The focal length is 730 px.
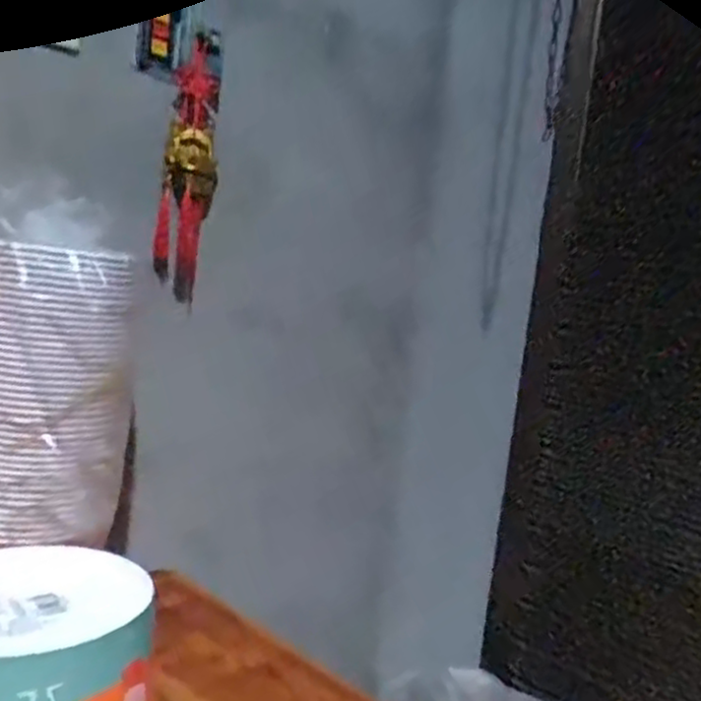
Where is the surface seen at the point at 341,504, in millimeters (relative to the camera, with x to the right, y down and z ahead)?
(-18, 302, 1440)

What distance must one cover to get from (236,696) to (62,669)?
1.580 feet

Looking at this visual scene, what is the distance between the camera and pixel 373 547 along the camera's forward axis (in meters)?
1.429

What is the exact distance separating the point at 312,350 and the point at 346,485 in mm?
274

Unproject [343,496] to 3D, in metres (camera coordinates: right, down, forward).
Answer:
(-0.014, 0.285, 1.431)

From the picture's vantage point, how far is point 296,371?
4.558 ft

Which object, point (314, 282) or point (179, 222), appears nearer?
point (179, 222)

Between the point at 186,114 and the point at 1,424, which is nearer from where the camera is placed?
the point at 1,424

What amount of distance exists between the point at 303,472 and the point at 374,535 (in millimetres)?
185

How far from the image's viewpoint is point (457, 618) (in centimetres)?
139.0

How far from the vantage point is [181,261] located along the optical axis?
1037mm

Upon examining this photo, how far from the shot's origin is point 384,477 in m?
1.372

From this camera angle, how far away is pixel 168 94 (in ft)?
3.135

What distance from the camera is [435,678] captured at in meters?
1.401

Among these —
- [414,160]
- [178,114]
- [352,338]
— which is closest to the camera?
[178,114]

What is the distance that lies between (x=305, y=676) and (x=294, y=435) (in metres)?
0.651

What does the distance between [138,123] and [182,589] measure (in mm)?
629

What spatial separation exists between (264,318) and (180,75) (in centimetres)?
52.4

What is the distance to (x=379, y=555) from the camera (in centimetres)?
142.8

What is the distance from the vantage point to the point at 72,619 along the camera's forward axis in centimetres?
38.1

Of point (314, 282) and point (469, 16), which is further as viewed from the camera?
point (314, 282)

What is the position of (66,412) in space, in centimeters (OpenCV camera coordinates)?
(-29.6, 6.4, 76.4)

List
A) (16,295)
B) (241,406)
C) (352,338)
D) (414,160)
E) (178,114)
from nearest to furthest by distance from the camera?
(16,295) < (178,114) < (414,160) < (352,338) < (241,406)
